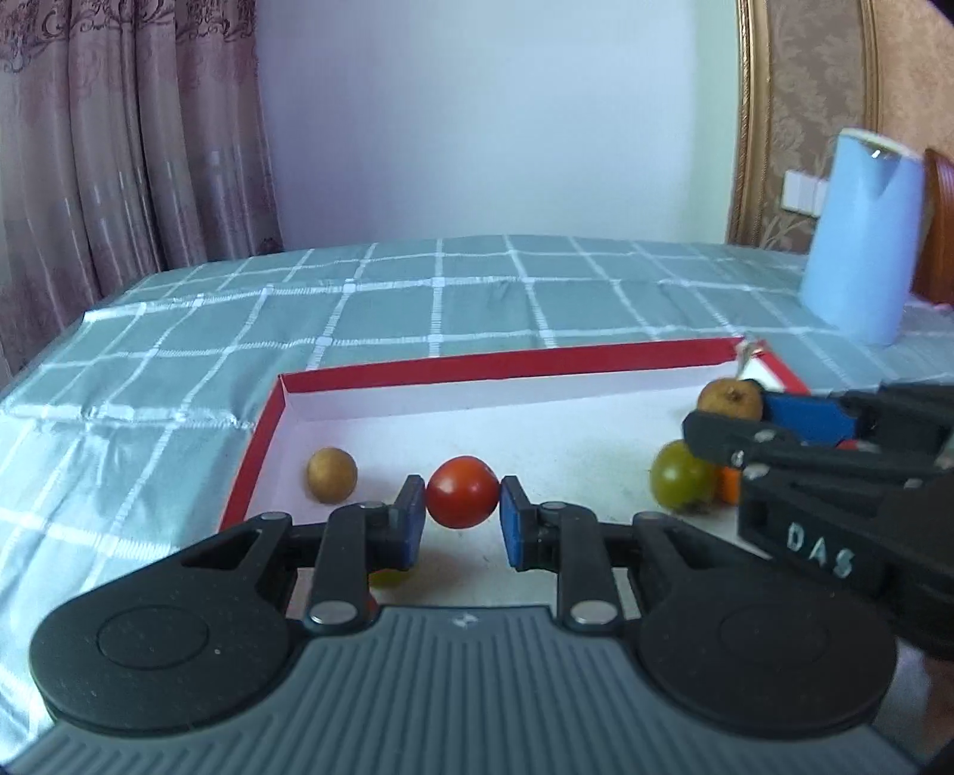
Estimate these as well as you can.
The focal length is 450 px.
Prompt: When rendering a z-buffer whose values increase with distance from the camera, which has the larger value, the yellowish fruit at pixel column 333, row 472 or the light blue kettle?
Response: The light blue kettle.

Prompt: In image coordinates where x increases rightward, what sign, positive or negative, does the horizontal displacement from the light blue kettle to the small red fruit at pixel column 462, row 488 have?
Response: Negative.

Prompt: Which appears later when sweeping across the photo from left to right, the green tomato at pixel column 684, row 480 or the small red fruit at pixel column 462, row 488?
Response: The green tomato.

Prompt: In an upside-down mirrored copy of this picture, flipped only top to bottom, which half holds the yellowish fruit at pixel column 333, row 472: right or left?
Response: Left.

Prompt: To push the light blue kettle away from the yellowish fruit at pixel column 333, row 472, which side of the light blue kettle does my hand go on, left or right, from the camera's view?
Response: Left.

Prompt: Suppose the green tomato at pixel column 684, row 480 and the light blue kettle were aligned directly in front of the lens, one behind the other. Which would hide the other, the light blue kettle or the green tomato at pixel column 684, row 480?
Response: The green tomato.

